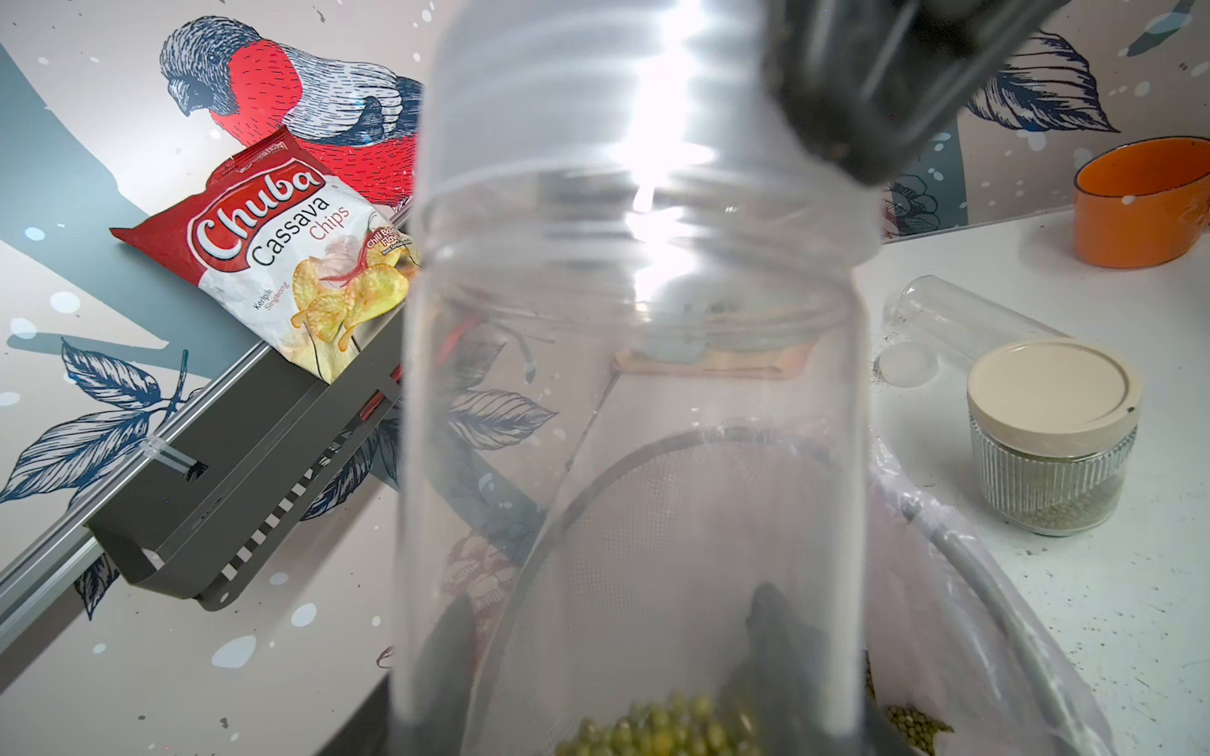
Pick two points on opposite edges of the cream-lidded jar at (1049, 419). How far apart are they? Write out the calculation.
Actual size ≈ 14.0 cm
Edges: (1032, 530), (1062, 338)
Size in the image = √((1062 − 1032)² + (530 − 338)²) = 194 px
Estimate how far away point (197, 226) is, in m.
0.387
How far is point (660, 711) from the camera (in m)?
0.097
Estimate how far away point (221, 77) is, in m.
0.448
